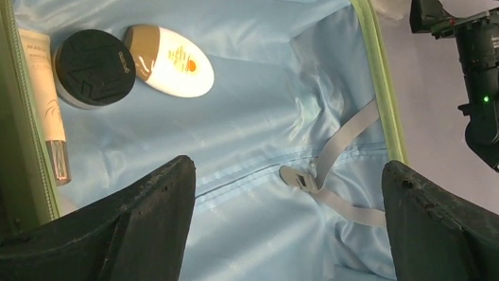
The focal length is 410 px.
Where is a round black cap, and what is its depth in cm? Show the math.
Location: (94, 66)
Edge pixels: (77, 32), (112, 102)
Size in pixels = √((112 - 77)² + (102 - 32)²) = 78 px
Physical size ≈ 6.2 cm
Depth = focal length × physical size / size in pixels = 410 × 6.2 / 78 = 32.6 cm
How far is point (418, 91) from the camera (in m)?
0.75
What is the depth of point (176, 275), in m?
0.12
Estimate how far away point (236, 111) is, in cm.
46.2
